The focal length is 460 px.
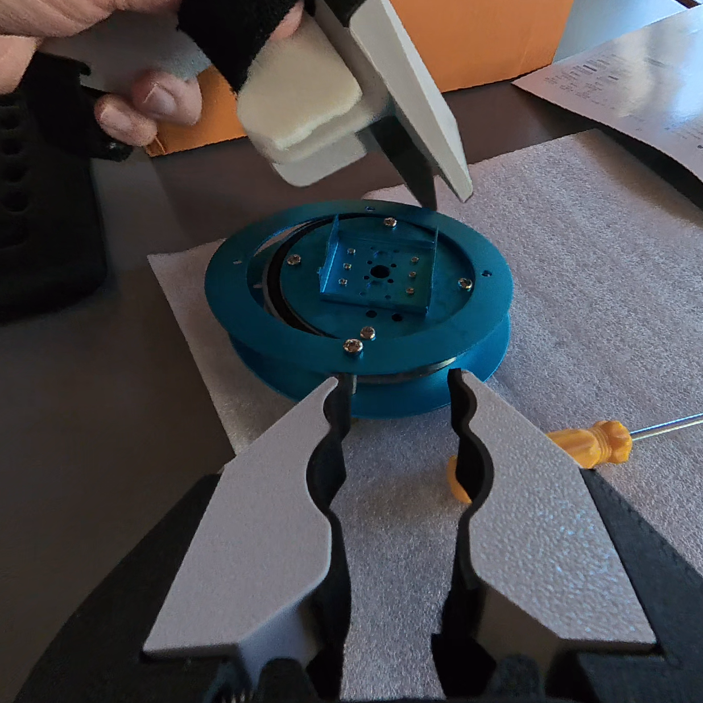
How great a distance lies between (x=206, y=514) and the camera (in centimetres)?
8.4

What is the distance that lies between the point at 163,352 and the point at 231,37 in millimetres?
115

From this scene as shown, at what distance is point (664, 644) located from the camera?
53mm

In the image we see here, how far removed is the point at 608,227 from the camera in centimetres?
24.5

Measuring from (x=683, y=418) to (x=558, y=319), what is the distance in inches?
2.68

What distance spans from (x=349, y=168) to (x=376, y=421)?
16.8cm

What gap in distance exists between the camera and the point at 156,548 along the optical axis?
0.078 m

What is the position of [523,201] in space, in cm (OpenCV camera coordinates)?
(9.8, -8.1, 26.1)

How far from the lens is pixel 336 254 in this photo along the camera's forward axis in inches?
8.07

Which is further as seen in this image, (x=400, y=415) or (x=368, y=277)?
(x=368, y=277)

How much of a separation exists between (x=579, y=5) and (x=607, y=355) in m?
0.378

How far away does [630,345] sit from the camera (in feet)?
0.646

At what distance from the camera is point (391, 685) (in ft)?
0.406

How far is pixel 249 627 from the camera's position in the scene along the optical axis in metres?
0.062

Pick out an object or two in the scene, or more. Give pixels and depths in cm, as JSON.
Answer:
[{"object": "grey desk", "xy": [9, 463], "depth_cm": 17.9}, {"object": "white foam sheet", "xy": [689, 463], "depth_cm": 16.0}, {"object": "disc", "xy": [358, 286], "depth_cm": 19.0}]

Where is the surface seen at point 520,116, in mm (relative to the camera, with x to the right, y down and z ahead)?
(114, -152, 317)
